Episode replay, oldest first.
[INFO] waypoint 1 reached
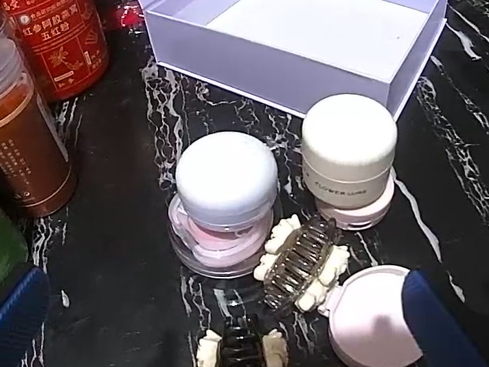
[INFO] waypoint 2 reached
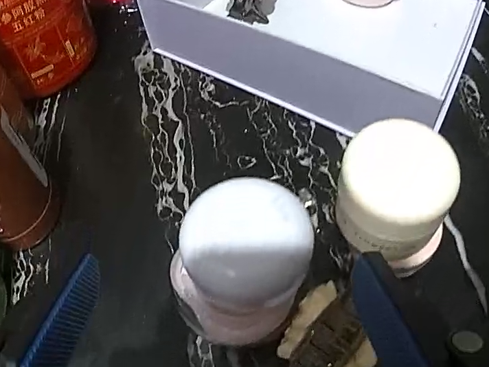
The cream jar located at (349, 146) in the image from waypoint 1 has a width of 2.0 inches.
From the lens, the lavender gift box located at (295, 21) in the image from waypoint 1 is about 16.7 inches away.
